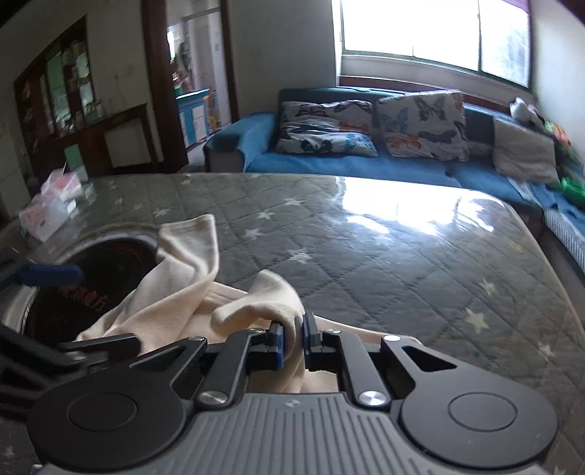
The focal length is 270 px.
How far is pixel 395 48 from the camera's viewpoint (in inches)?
72.44

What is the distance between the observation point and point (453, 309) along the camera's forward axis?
21.7 cm

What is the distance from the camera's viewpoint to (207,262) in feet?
0.905

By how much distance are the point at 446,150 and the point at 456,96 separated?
1.301 feet

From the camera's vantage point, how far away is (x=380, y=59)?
1864mm

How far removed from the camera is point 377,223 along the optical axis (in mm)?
331

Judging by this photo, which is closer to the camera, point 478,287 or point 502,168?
point 478,287

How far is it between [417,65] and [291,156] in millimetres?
1640

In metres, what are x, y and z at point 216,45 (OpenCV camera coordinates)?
(-1.192, -3.228, 3.139)

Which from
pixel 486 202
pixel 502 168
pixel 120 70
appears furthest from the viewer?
pixel 120 70

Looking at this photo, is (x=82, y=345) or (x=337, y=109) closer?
(x=82, y=345)

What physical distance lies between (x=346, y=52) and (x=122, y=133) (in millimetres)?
2266

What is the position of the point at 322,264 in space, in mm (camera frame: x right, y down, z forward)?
(30, 11, 276)

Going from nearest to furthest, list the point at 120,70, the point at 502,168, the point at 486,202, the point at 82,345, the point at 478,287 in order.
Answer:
the point at 82,345, the point at 478,287, the point at 486,202, the point at 502,168, the point at 120,70

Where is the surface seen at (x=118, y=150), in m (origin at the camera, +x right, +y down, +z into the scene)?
(-1.789, -1.056, 2.201)

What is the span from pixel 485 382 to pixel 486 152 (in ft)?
6.701

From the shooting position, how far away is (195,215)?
0.375m

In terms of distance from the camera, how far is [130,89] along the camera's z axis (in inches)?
72.60

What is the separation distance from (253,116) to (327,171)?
70.1 centimetres

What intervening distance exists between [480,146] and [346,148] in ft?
3.294

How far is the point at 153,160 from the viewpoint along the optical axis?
7.449 ft

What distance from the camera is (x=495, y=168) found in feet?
4.485

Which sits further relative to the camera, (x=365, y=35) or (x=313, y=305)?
(x=365, y=35)
